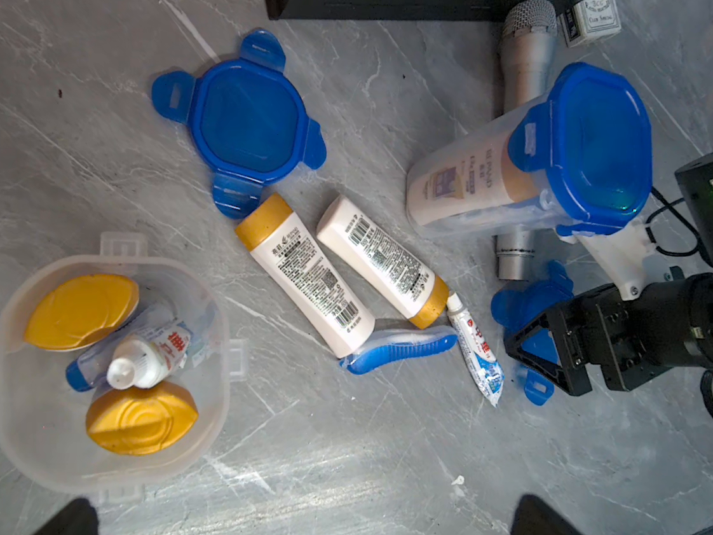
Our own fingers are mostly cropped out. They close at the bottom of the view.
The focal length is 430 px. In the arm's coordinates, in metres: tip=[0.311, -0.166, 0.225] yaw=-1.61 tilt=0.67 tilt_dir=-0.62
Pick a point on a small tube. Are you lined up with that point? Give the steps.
Small tube: at (146, 359)
Going straight down, the gripper lands at: (184, 382)
Offset right in the picture ≈ -0.031 m
Offset up in the picture ≈ 0.027 m
Picture right, in the arm's axes = (cos(yaw), sin(yaw)) = (cos(-1.61), sin(-1.61)) = (-0.039, -0.999)
Picture up, in the arm's axes = (-sin(yaw), cos(yaw)) = (0.999, -0.039)
Move = offset right × picture right + offset up × picture up = -0.031 × (-0.039, -0.999) + 0.027 × (0.999, -0.039) = (0.028, 0.030) m
Goal = tip + move = (0.311, -0.166) + (0.028, 0.030) = (0.339, -0.136) m
Length of the move = √(0.028² + 0.030²) = 0.041 m
Lined up (within 0.02 m)? 0.041 ≥ 0.02, so no
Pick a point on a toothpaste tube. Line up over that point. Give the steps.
Toothpaste tube: at (478, 345)
Going straight down, the gripper lands at: (184, 382)
Offset right in the picture ≈ 0.240 m
Offset up in the picture ≈ 0.015 m
Picture right, in the arm's axes = (cos(yaw), sin(yaw)) = (cos(-1.61), sin(-1.61)) = (-0.039, -0.999)
Picture up, in the arm's axes = (-sin(yaw), cos(yaw)) = (0.999, -0.039)
Move = offset right × picture right + offset up × picture up = 0.240 × (-0.039, -0.999) + 0.015 × (0.999, -0.039) = (0.006, -0.240) m
Goal = tip + move = (0.311, -0.166) + (0.006, -0.240) = (0.317, -0.406) m
Length of the move = √(0.006² + (-0.240)²) = 0.240 m
Lined up before moving (within 0.02 m)? 0.240 ≥ 0.02, so no
